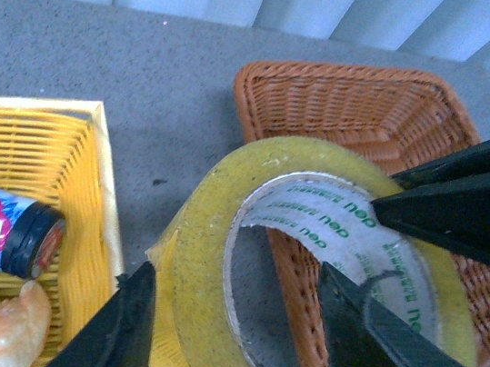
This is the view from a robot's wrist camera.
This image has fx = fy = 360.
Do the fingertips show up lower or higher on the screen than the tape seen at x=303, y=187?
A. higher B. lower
B
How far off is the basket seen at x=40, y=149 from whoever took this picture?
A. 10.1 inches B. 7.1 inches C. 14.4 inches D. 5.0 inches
A
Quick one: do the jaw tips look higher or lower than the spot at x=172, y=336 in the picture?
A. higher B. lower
A
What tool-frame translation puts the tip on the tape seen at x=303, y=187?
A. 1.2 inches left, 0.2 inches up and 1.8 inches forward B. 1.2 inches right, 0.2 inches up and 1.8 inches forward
B
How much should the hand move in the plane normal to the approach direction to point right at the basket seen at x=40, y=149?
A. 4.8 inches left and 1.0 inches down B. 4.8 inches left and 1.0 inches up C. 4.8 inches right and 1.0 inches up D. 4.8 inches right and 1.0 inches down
A
